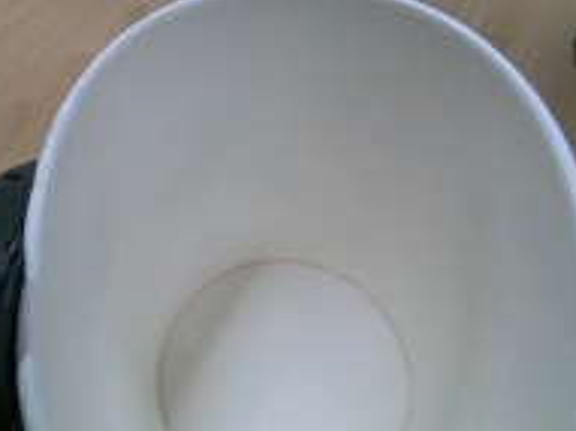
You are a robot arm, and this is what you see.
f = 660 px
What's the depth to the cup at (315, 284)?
About 0.131m from the camera.
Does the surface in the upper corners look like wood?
Yes, it does.
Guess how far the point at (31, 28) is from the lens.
Approximately 0.316m.
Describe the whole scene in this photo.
The camera looks down into a white, round-walled container that fills most of the view. Its inside looks empty, with a circular line around the bottom. Some light brown wood-like surface shows in the upper corners, and something dark is at the left edge.
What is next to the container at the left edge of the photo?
A dark, greenish-black object.
